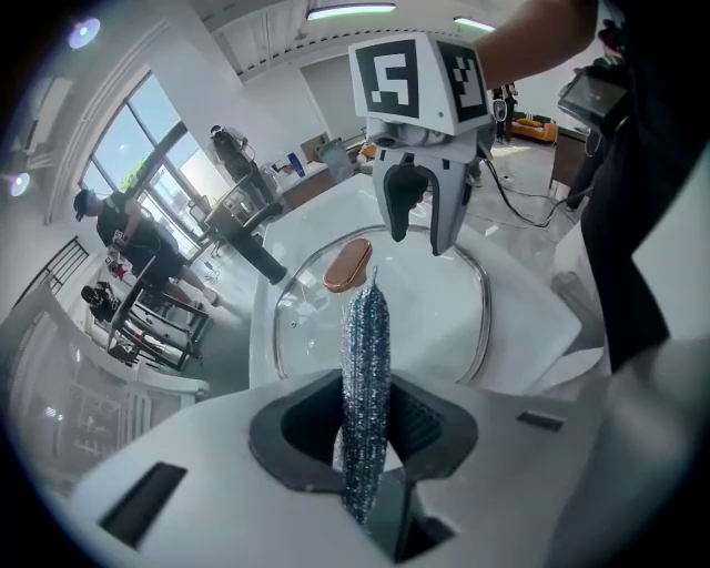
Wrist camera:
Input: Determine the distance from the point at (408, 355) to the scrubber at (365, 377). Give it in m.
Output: 0.113 meters
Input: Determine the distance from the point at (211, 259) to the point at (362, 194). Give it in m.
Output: 3.562 meters
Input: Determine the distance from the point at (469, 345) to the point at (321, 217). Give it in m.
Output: 0.460 meters
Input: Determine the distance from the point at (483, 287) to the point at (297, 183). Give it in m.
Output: 1.284 meters
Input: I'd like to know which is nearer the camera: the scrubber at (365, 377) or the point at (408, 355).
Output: the scrubber at (365, 377)
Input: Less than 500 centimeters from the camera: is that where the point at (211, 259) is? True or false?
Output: true
